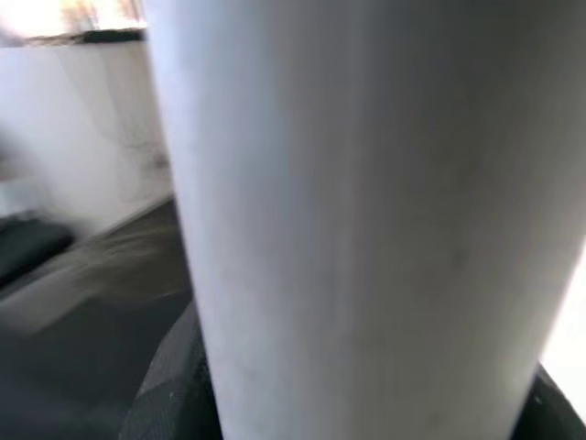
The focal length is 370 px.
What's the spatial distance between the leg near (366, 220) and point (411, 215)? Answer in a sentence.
The real-world distance between the leg near (366, 220) and point (411, 215) is approximately 0.2 in.
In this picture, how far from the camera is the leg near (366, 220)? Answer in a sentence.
The leg near (366, 220) lies at roughly 1.8 in from the camera.
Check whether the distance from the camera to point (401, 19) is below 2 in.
yep
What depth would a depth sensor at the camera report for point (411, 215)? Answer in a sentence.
The depth of point (411, 215) is 1.8 in.
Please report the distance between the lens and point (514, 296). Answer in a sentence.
Point (514, 296) appears at a camera distance of 2.1 in.
